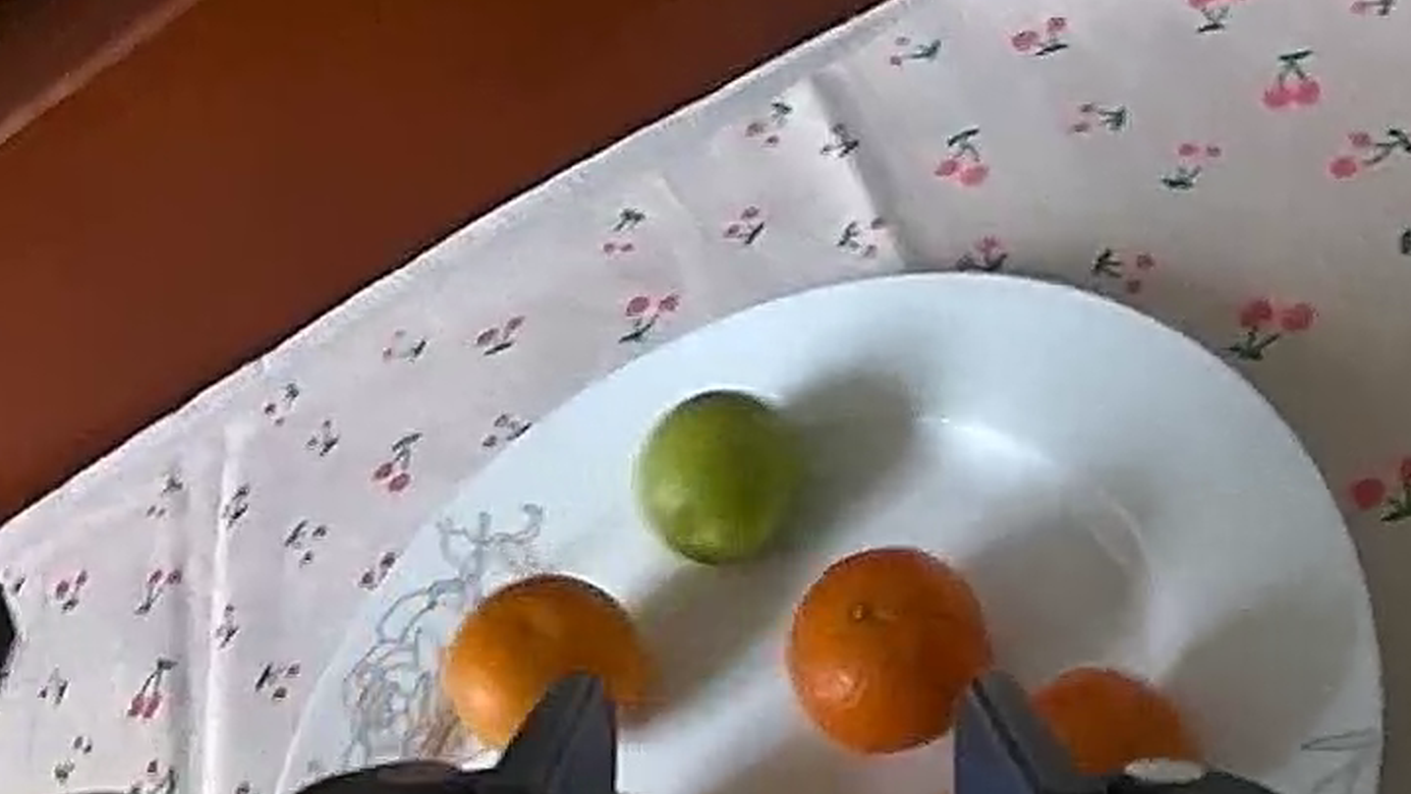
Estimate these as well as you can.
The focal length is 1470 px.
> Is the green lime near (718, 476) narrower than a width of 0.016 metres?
No
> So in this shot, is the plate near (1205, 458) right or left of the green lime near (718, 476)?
Right
